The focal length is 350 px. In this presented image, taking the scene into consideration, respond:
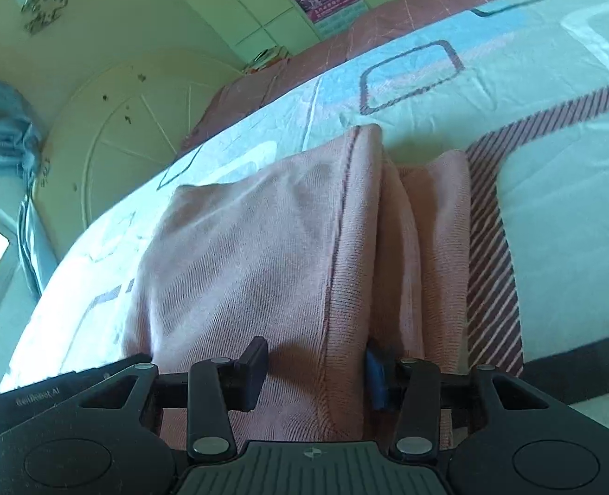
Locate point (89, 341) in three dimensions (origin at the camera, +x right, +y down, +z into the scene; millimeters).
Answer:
(-300, 127, 404)

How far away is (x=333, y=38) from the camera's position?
158.3cm

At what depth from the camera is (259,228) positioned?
0.184 meters

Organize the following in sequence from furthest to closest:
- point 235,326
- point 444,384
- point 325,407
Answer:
point 235,326
point 325,407
point 444,384

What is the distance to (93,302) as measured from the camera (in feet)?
1.573

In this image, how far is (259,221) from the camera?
0.187 m

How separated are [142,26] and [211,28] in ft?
2.155

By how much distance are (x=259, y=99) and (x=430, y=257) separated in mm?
1604

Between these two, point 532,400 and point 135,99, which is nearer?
point 532,400

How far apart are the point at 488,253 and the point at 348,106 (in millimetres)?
227

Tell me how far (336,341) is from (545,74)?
0.239m

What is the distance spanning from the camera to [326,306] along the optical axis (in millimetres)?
129

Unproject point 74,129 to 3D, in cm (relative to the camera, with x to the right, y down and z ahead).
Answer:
(-96.8, -50.8, 116.9)

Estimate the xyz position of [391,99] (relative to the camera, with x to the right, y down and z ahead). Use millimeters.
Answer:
(77, -133, 285)

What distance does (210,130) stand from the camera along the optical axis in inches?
62.32

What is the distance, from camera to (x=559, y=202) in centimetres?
13.9

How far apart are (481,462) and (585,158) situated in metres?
0.175

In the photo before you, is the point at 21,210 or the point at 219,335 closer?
the point at 219,335

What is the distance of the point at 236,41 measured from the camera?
87.46 inches

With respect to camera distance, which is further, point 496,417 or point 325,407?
point 325,407

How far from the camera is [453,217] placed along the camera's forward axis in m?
0.165

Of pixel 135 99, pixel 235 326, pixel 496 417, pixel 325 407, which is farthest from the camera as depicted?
pixel 135 99

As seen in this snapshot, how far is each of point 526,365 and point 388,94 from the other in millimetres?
261
